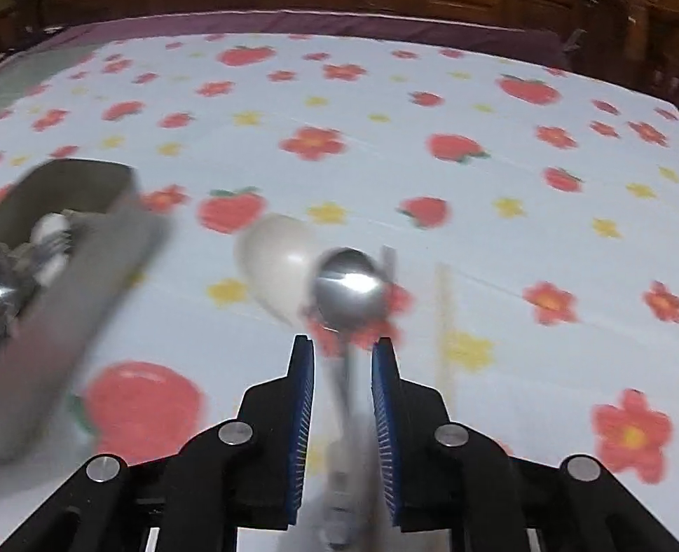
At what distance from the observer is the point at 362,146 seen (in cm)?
36.5

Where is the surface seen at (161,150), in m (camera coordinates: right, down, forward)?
(-0.169, -0.116, 0.373)

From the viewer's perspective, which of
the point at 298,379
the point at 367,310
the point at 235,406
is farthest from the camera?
the point at 367,310

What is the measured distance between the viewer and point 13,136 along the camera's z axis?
1.440 feet

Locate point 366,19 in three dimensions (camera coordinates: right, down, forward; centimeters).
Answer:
(7.1, -66.8, 98.8)

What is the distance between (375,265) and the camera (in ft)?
0.82

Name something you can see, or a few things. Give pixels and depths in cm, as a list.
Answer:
- steel spoon [350, 288]: 23.5 cm

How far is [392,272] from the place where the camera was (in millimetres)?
267

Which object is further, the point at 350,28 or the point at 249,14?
the point at 249,14

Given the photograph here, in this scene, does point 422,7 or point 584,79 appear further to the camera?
point 422,7

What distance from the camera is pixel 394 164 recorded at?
13.55 inches

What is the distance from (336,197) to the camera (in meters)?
0.32

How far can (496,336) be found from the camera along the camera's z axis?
233 millimetres

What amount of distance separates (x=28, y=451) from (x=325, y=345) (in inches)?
7.31

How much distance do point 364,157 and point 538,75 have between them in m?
0.33

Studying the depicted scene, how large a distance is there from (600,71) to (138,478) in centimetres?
86.8

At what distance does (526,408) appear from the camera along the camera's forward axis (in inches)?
7.96

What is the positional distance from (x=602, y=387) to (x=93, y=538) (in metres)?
0.24
